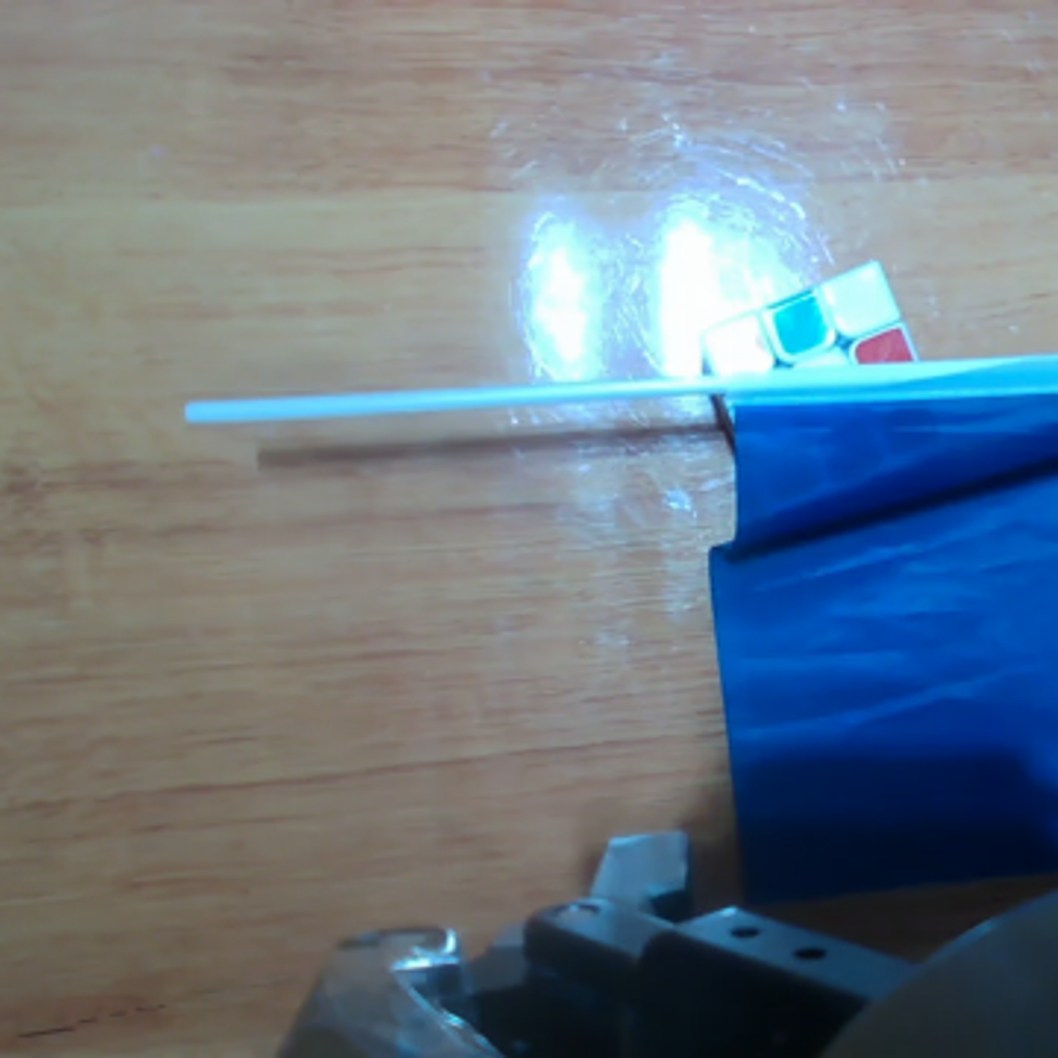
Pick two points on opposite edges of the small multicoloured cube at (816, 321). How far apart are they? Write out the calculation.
Real span: about 5.5 cm
Endpoints: (702, 338), (897, 310)
Apparent span = sqrt((897 - 702)^2 + (338 - 310)^2) = 197 px
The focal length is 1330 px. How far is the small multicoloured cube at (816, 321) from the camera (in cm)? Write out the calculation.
Distance from the camera = focal length * real span / apparent span = 1330 * 5.5 / 197 = 37.1 cm
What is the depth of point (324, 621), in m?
0.43
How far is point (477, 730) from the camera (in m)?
0.43
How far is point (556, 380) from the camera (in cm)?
42.6
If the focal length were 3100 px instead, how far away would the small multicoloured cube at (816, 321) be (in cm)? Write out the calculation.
Distance from the camera = focal length * real span / apparent span = 3100 * 5.5 / 197 = 86.5 cm
